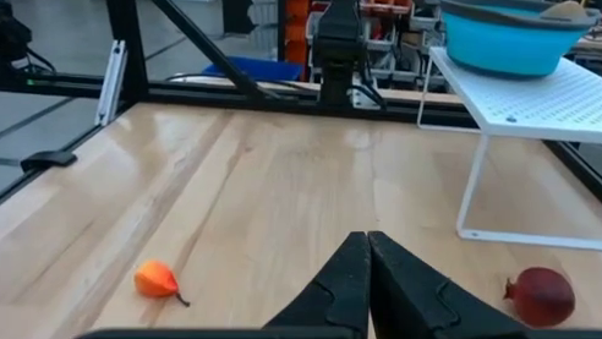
Which is the far one, point (x=246, y=230) or point (x=326, y=26)? Answer: point (x=326, y=26)
Which is the far one, point (x=61, y=240) or point (x=18, y=126)? Answer: point (x=18, y=126)
Which is the far one, point (x=393, y=278) or point (x=132, y=34)? Answer: point (x=132, y=34)
Is point (x=223, y=148) at less than 0.3 m from the camera? Answer: no
Can you measure point (x=223, y=148) to point (x=18, y=126)? Answer: 2.477 m
